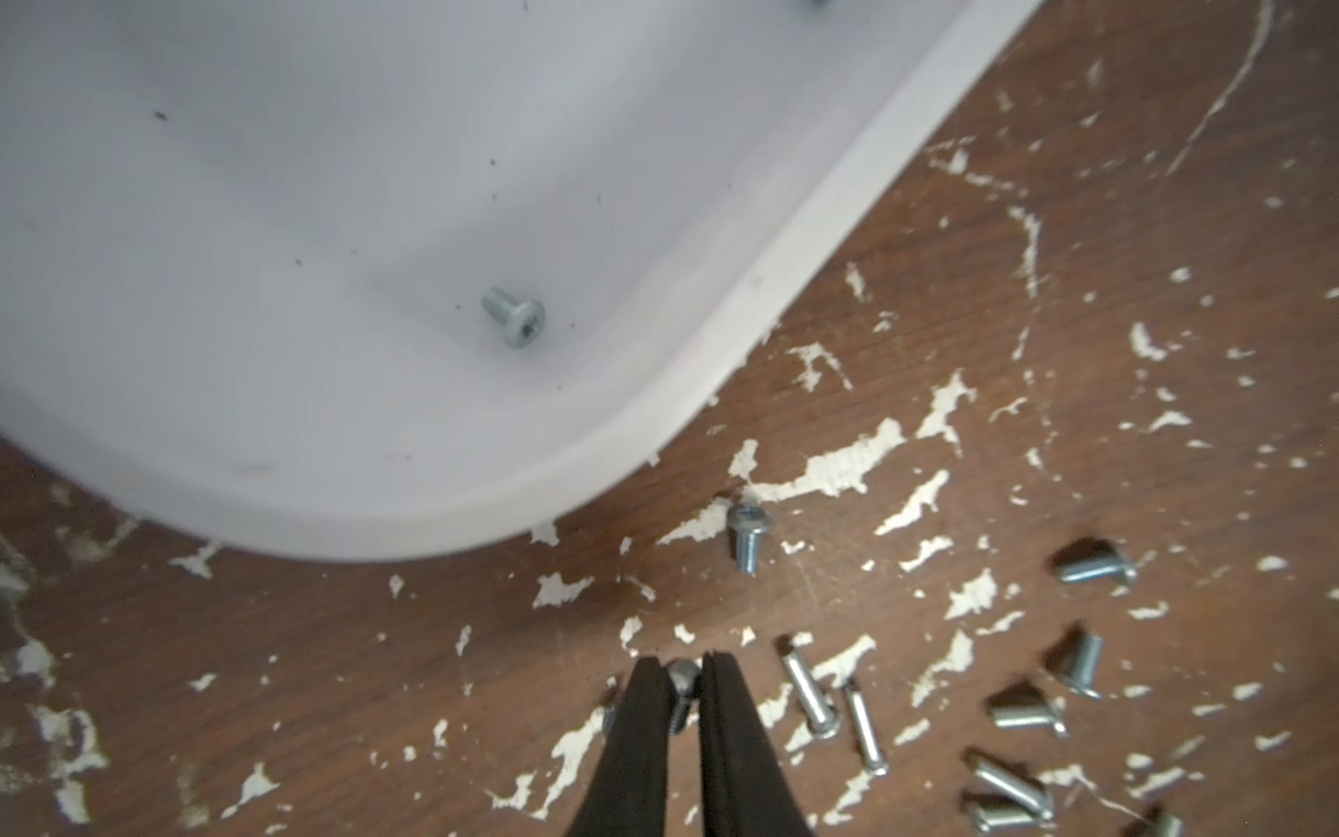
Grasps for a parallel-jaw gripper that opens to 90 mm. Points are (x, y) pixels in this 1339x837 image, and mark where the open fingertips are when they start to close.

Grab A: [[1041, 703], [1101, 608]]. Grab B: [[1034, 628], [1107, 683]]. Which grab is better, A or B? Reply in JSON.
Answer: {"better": "B", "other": "slips"}

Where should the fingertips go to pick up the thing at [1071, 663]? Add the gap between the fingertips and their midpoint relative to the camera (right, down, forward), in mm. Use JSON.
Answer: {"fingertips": [[1038, 633], [1102, 680]], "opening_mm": 27, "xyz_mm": [112, 65, 133]}

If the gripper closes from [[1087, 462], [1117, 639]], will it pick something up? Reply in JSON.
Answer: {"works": true}

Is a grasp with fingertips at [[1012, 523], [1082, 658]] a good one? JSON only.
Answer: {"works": false, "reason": "slips"}

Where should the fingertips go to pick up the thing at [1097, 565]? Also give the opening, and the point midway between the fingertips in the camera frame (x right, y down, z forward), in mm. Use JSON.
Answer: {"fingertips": [[1059, 486], [1130, 620]], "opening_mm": 47, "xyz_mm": [117, 37, 130]}

